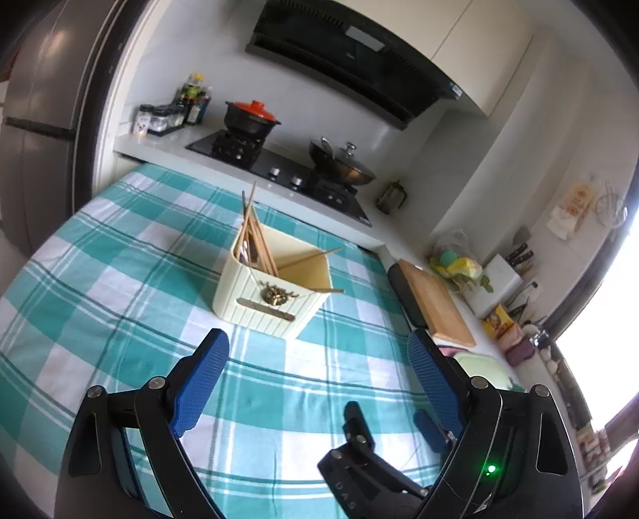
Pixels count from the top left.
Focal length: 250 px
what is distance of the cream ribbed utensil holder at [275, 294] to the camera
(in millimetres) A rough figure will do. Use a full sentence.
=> Looking through the camera, the cream ribbed utensil holder at [275, 294] is about 347 millimeters away.
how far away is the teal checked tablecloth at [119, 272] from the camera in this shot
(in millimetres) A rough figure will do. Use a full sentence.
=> The depth of the teal checked tablecloth at [119, 272] is 323 millimeters.
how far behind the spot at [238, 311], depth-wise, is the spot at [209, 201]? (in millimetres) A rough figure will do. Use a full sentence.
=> Along the optical axis, the spot at [209, 201] lies beyond the spot at [238, 311] by 253 millimeters.
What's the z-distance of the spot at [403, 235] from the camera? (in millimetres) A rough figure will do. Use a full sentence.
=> Looking through the camera, the spot at [403, 235] is about 1126 millimeters away.
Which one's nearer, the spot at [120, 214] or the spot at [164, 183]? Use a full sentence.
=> Comparing the spot at [120, 214] with the spot at [164, 183], the nearer to the camera is the spot at [120, 214].
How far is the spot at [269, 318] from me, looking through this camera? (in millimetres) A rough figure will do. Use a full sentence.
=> From the viewpoint of this photo, the spot at [269, 318] is 383 millimeters away.
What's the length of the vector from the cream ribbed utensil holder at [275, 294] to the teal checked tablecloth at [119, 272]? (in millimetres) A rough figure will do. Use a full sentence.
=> The actual distance between the cream ribbed utensil holder at [275, 294] and the teal checked tablecloth at [119, 272] is close to 281 millimeters.
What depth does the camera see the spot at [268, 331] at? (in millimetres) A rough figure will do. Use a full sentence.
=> In this image, the depth of the spot at [268, 331] is roughly 402 millimeters.
